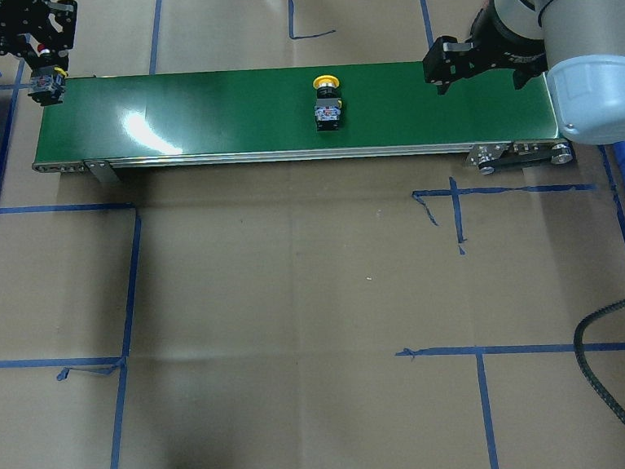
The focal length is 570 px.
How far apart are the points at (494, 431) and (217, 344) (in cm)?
38.2
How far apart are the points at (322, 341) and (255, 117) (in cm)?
34.7
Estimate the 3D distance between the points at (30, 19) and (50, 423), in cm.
52.0
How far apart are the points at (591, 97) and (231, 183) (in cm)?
60.0
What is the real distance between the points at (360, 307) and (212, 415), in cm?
25.0
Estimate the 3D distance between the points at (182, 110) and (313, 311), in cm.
36.5
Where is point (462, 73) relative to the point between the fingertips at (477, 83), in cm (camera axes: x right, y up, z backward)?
-4.0, -0.4, 6.8
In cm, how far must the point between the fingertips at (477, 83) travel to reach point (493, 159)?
20.4
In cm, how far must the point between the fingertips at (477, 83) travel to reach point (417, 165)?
22.7
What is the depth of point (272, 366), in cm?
78.1
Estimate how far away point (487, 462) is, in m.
0.719
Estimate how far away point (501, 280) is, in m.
0.816
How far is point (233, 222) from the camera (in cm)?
87.4
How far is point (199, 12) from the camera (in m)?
1.048
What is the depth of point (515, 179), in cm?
87.4
